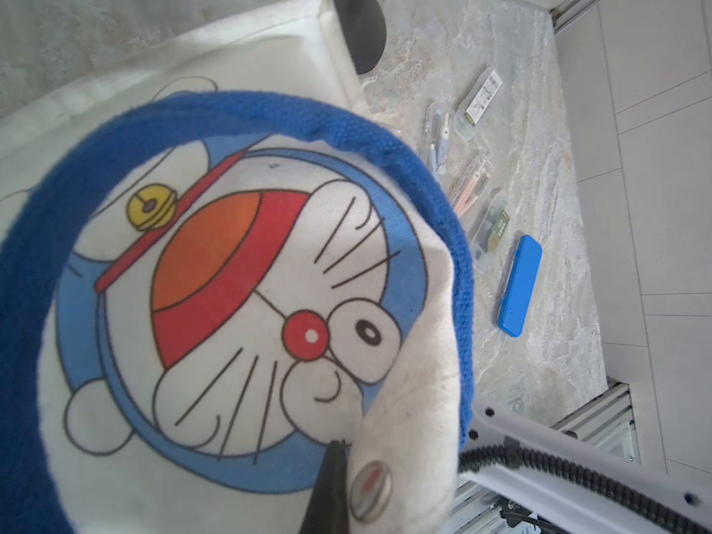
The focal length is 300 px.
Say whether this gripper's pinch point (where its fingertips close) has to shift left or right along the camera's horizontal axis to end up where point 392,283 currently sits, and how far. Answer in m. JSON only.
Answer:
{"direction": "right", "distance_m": 0.020}

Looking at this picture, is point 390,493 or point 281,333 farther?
point 281,333

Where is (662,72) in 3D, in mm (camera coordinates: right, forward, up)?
(508, 529, 302)

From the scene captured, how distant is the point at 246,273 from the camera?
0.135 meters

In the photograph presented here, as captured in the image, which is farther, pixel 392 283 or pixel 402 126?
pixel 402 126

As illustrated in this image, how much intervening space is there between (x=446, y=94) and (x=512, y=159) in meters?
0.160

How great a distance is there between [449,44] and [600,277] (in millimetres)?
521

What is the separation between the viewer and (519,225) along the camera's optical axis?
51.7 centimetres

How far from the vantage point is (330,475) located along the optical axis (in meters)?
0.073

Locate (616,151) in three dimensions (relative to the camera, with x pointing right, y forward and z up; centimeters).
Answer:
(48.8, 58.9, 20.2)

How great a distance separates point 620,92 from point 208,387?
786 mm

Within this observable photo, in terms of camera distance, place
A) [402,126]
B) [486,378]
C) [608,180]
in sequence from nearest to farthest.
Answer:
[402,126], [486,378], [608,180]

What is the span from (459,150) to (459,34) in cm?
17.5

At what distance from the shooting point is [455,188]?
0.450m

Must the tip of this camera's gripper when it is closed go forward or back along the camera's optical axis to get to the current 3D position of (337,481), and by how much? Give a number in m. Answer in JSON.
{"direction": "back", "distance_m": 0.022}

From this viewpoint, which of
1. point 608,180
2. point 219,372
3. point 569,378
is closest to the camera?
point 219,372

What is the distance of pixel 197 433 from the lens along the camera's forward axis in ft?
0.399

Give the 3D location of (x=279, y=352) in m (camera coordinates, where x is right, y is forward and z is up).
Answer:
(-0.034, 0.128, -0.035)

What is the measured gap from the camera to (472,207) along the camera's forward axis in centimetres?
46.2

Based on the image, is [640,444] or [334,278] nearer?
[334,278]

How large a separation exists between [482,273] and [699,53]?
462 mm

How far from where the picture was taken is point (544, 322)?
1.744ft

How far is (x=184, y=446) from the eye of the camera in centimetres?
12.1

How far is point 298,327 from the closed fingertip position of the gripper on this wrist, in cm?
5.1

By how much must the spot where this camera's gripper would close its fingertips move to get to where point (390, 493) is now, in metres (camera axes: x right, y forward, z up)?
(0.012, -0.020, 0.000)

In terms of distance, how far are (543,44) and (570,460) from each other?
68.2cm

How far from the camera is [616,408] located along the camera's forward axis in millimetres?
607
